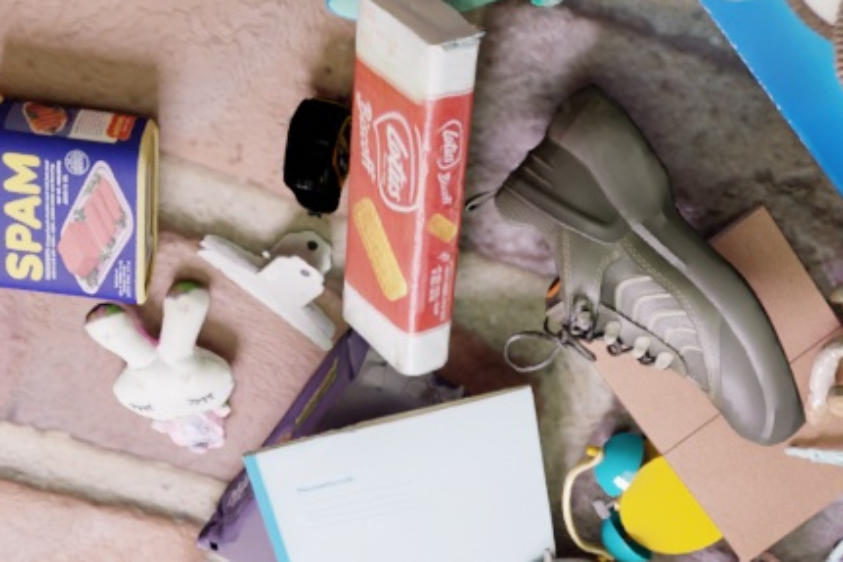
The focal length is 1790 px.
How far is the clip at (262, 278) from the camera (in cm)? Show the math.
Endpoints: (203, 236), (336, 339)
Actual size ≈ 10.2 cm
Size in pixels = √((336 − 203)² + (339 − 236)²) = 168 px
Depth = focal length × actual size ÷ size in pixels = 1790 × 10.2 ÷ 168 = 108.7 cm
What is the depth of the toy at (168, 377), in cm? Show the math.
Endpoints: (169, 288), (215, 448)
Actual size ≈ 10.5 cm
Size in pixels = √((215 − 169)² + (448 − 288)²) = 166 px
Depth = focal length × actual size ÷ size in pixels = 1790 × 10.5 ÷ 166 = 113.2 cm
